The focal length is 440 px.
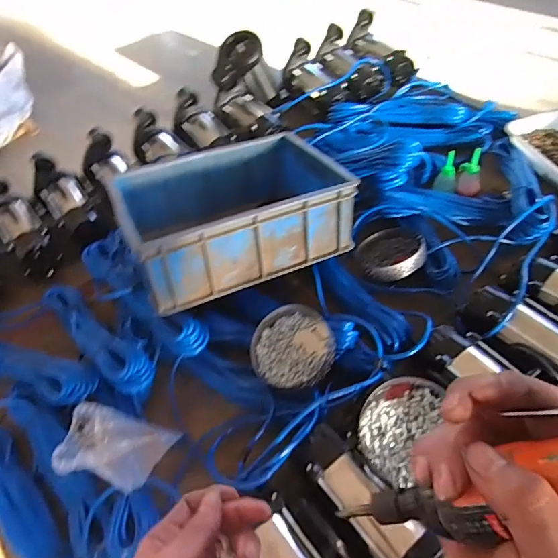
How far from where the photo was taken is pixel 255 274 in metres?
0.80

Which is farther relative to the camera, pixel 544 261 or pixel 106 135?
pixel 106 135

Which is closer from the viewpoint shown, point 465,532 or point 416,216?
point 465,532

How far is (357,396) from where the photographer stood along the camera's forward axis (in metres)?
0.68

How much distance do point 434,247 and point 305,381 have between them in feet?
1.30

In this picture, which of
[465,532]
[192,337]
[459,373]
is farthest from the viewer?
[192,337]

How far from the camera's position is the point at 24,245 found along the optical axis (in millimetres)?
977

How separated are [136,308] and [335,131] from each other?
0.71 metres

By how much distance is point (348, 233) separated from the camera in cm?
84.9

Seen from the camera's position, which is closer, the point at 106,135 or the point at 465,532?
the point at 465,532

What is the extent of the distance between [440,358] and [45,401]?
0.65 meters

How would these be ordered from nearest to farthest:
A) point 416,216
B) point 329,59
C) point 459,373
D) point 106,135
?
point 459,373 < point 416,216 < point 106,135 < point 329,59

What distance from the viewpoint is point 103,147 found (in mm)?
1140

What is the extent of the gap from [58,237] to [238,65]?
0.67 m

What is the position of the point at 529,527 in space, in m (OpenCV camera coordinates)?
(0.100, 0.099, 0.176)

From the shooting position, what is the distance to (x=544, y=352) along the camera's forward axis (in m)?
0.68

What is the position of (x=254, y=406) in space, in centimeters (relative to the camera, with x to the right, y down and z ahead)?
(-4.0, 20.5, 71.4)

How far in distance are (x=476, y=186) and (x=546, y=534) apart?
100.0 centimetres

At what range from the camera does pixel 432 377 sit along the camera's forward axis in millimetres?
651

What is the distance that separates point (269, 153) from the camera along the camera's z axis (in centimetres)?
100.1

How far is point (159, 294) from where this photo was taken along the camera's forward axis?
28.89 inches

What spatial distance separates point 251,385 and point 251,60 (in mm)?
912

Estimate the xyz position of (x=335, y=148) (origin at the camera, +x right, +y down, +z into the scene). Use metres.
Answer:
(0.150, -0.350, 1.185)
